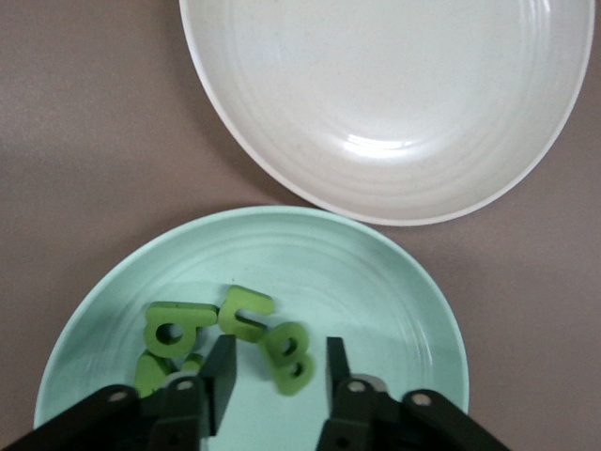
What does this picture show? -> It shows a black gripper over a mint green plate holding green letter shapes, with a white plate nearby on a brownish surface.
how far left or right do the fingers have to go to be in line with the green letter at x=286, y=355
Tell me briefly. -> Estimate: 0.3cm to the right.
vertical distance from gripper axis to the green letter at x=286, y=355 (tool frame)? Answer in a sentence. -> Moving 0.9cm up aligns it.
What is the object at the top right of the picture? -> It is a round white plate or shallow dish.
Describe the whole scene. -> Two round plates sit on a plain brownish surface, a white one at the top right and a mint green one below it. Several green letter-shaped pieces lie on the mint green plate. The black jaws of a gripper reach in from the bottom edge.
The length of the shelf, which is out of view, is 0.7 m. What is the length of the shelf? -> 0.7 m
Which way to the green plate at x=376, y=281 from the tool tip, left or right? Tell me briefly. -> Right, as far as I can tell.
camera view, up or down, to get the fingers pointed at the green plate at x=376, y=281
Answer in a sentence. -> Move the hand up.
